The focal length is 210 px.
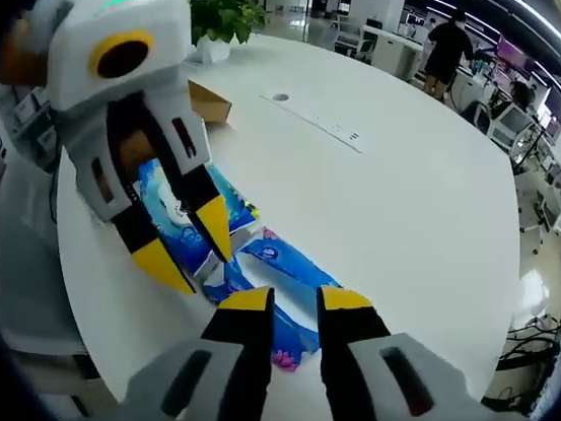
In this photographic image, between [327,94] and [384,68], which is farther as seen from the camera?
[384,68]

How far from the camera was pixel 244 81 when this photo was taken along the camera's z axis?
1.752 feet

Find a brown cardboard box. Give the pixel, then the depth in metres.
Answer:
(205, 103), 0.317 metres

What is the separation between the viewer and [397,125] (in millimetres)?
439

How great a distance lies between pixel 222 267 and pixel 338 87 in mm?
577

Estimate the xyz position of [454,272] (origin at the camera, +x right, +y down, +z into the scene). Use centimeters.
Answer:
(26.2, 10.2, 23.5)

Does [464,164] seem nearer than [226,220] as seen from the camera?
No

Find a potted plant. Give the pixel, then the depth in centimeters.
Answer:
(218, 20), 48.2 centimeters

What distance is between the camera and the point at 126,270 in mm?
229

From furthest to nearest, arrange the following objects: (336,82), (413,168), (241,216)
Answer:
(336,82) → (413,168) → (241,216)

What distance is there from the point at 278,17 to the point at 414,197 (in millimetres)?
6019

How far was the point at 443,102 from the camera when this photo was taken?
178.4cm

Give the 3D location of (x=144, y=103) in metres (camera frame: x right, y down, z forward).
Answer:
(-0.079, -0.058, 0.092)

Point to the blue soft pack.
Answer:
(274, 294)

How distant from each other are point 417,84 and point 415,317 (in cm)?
305.7

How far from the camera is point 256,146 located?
36.5 cm

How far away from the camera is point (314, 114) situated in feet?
1.43

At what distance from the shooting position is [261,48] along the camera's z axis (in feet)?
2.58

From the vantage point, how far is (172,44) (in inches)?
2.60

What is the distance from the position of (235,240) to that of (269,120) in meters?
0.29
